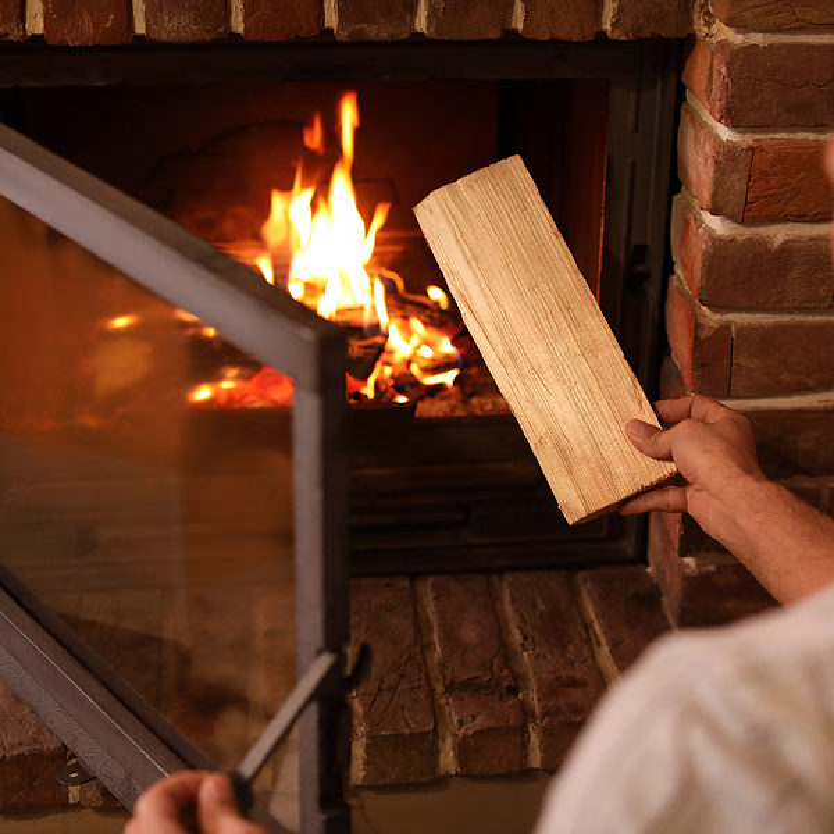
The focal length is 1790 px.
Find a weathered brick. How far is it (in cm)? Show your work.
Pixel: (389, 688)
Edge pixels: (382, 580), (396, 783)
Size in the image = sqrt((396 - 382)**2 + (783 - 580)**2) = 203 px
Actual size ~ 19.0 cm
Distance = focal length * actual size / size in the image = 1790 * 19.0 / 203 = 167.5 cm
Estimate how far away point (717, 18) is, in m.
1.543
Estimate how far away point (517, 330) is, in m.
1.529
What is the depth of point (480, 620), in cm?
177.3
